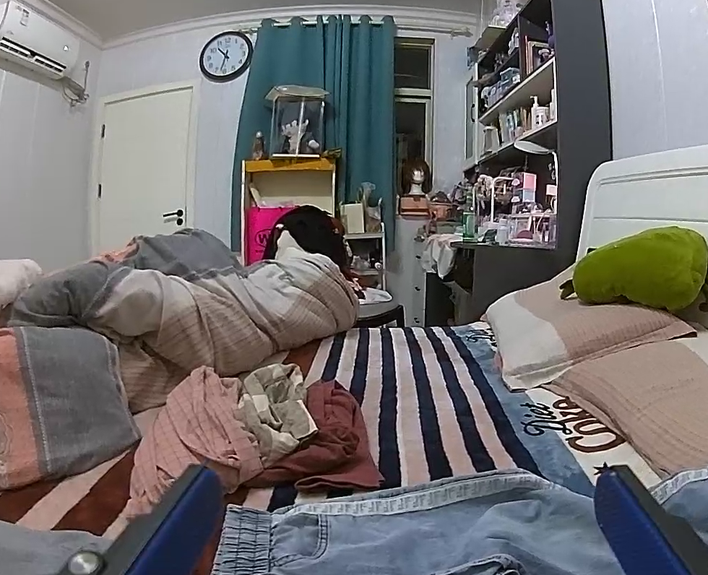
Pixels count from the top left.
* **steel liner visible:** no
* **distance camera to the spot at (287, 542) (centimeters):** 40.0
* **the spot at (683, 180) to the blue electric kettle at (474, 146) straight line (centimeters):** blue electric kettle not visible
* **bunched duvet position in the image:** (196, 301)
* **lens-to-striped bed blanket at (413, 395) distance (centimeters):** 88.2
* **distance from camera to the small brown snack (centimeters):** not found
